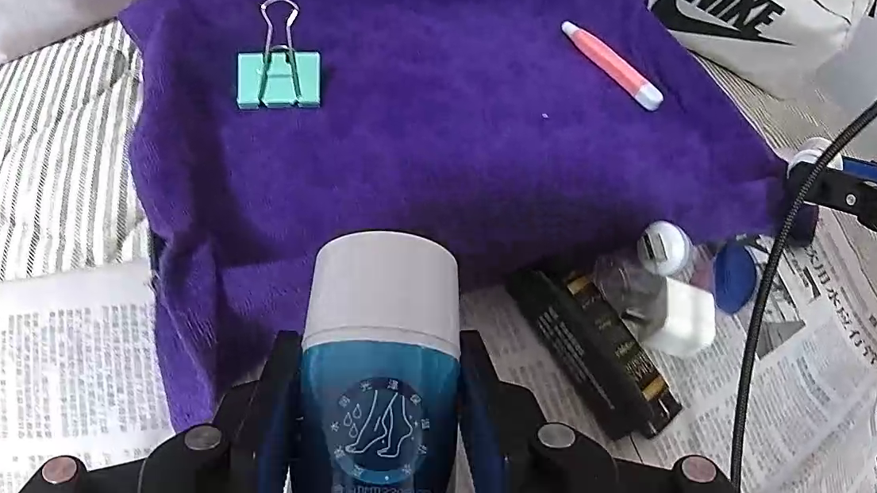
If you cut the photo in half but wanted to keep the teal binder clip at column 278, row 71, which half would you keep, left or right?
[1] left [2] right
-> 1
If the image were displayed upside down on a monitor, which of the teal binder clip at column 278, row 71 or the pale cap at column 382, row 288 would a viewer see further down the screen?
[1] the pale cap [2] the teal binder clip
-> 2
